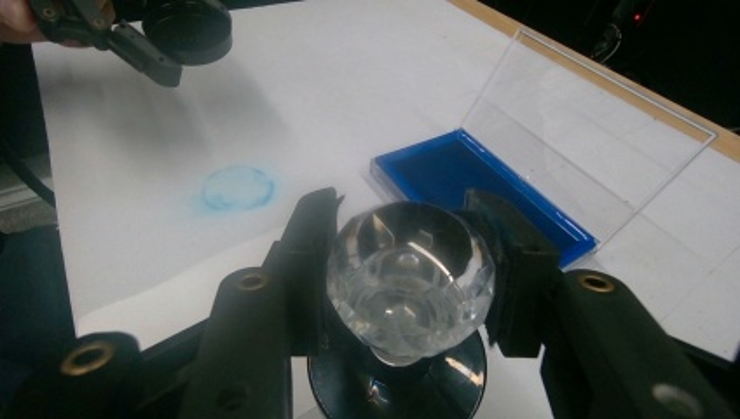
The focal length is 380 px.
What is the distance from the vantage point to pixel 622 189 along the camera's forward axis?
298mm

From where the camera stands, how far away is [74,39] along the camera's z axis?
22.7 cm

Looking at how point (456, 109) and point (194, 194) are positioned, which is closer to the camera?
point (194, 194)

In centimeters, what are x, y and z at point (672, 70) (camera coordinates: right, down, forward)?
(125.2, -57.6, 154.5)

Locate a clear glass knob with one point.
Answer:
[407,276]

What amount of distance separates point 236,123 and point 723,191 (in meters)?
0.40

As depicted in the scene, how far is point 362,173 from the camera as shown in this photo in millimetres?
285

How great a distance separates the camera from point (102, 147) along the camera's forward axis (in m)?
0.28

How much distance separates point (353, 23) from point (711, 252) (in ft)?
1.37

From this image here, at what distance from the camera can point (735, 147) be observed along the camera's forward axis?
0.38 m

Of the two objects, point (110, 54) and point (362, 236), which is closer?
point (362, 236)

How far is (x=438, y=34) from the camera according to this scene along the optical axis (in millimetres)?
466

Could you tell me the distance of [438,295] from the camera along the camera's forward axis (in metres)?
0.08

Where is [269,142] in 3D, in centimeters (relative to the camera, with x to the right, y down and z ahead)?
(-7.8, -5.4, 30.0)

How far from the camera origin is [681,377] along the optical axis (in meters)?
0.05

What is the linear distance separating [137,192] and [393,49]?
30.5 centimetres

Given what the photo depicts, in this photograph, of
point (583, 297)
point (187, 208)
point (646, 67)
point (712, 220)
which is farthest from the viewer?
point (646, 67)

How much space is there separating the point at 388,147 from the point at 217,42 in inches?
5.63
